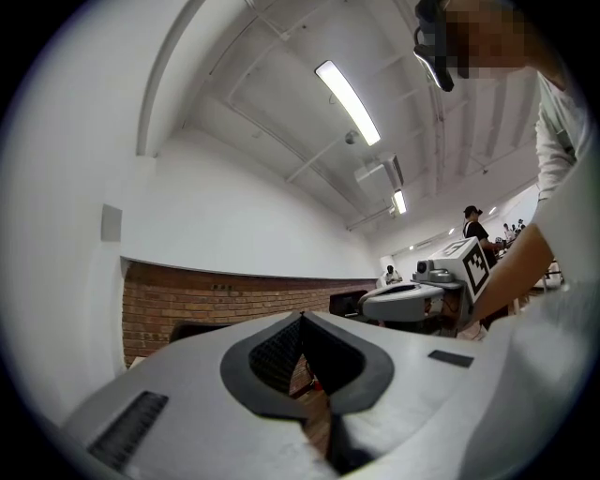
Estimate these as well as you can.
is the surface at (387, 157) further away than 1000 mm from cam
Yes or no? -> yes
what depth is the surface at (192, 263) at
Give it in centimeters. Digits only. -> 99.9
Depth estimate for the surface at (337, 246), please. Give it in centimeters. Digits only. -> 309.7
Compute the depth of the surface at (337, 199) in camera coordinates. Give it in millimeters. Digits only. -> 3297
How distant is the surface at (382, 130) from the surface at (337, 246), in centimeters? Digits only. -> 249.1
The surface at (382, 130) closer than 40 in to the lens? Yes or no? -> no
